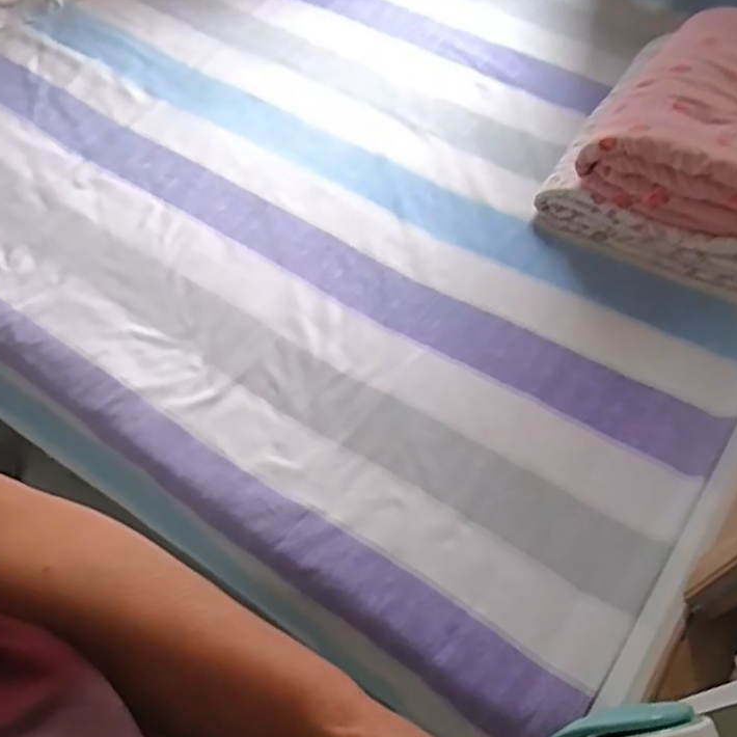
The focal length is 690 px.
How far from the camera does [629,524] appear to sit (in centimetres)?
84.3

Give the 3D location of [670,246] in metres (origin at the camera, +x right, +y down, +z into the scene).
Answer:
(0.467, -0.188, 1.065)

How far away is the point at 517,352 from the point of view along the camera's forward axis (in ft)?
3.275

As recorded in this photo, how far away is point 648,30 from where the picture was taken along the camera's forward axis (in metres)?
1.543

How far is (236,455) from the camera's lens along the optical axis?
0.915 m

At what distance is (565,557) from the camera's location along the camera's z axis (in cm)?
83.3

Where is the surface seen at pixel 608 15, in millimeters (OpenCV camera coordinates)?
(538, -790, 1555)

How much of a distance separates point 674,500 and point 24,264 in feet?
3.368

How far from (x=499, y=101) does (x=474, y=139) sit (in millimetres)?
149

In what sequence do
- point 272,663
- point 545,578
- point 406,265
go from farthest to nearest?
point 406,265
point 545,578
point 272,663

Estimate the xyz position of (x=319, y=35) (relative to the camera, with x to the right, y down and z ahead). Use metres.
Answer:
(-0.099, -0.668, 1.405)

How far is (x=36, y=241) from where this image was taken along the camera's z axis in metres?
1.120

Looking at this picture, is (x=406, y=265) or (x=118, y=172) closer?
(x=406, y=265)

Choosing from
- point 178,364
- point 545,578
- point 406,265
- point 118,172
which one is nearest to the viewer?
point 545,578

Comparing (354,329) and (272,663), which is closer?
(272,663)

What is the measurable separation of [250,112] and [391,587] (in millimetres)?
904

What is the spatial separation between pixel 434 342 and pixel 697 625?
0.517 metres

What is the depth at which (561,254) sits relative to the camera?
1.116 meters

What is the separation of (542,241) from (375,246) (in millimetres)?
273

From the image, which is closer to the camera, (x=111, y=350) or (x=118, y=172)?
(x=111, y=350)

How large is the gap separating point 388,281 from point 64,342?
492mm

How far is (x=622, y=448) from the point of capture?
88.7cm

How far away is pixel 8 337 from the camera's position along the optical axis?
104.5cm
